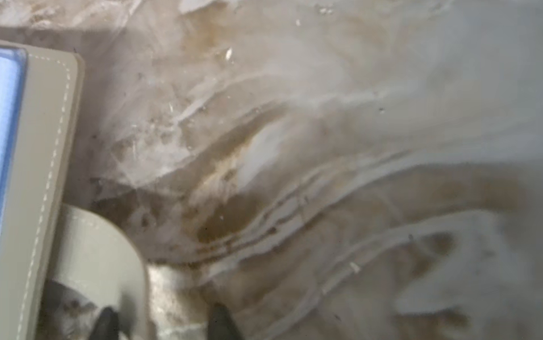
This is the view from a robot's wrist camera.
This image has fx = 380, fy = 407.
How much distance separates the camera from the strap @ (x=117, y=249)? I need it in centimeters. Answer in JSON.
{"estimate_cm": 10.2}

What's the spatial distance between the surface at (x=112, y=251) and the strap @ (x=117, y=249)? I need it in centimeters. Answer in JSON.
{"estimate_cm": 0.2}

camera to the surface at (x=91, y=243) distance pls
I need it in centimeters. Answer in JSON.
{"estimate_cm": 10.4}

